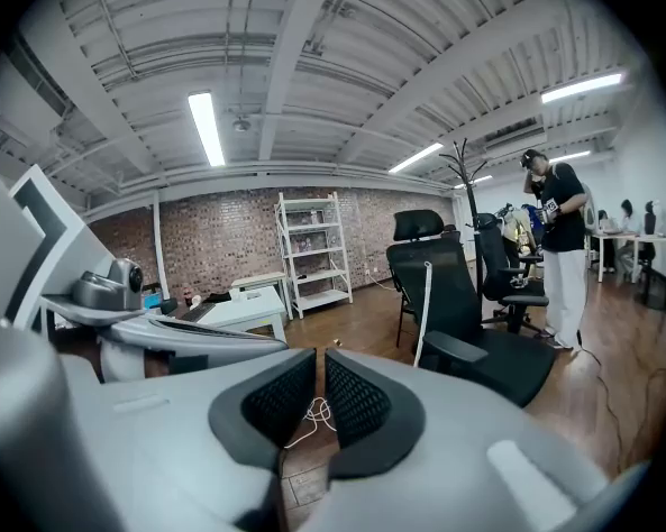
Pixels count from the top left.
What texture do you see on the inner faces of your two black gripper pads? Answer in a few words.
A grid of small holes or dimples
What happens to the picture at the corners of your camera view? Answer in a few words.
It darkens to black
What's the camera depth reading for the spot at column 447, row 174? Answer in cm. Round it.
423 cm
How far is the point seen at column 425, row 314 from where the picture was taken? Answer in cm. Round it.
71 cm
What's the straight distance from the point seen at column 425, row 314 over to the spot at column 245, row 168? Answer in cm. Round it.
298 cm
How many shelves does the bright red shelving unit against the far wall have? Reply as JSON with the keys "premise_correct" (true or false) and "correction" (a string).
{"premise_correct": false, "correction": "The shelving unit against the far wall is white, not bright red."}
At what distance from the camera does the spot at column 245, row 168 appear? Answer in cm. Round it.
228 cm
